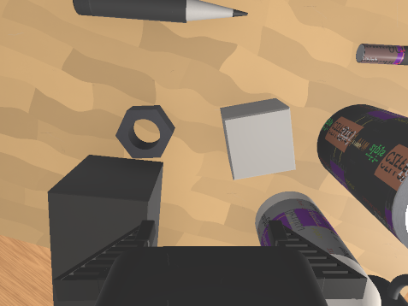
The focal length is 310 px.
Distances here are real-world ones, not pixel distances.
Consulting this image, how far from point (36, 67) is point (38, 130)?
0.05 m

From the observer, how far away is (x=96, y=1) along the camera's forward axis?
216 mm

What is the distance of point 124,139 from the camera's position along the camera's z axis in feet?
0.80

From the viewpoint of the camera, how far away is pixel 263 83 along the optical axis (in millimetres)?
251

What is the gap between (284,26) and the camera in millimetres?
237

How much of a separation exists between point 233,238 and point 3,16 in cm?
26.0

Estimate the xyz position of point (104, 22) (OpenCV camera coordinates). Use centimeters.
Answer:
(-7.4, -9.8, 23.7)

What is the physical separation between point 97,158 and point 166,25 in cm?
12.0

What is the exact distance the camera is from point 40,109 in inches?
10.16

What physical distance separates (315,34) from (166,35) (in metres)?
0.12

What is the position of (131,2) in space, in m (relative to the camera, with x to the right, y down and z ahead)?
(-0.049, -0.103, 0.216)

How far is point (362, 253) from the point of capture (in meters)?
0.30

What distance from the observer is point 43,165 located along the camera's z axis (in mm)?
273

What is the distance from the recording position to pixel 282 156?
221mm
